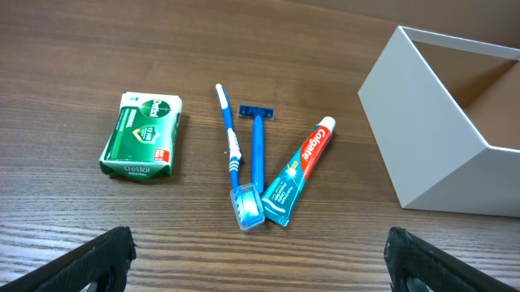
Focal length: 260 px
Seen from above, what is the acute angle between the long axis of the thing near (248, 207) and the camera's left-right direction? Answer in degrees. 74
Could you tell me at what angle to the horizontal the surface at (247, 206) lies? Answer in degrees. 8
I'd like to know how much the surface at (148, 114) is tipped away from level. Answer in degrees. 1
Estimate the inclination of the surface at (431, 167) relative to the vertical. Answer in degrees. 4
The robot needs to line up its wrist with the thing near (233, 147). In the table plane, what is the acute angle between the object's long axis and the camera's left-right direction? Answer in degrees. 77
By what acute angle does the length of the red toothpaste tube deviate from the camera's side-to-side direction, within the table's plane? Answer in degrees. 62
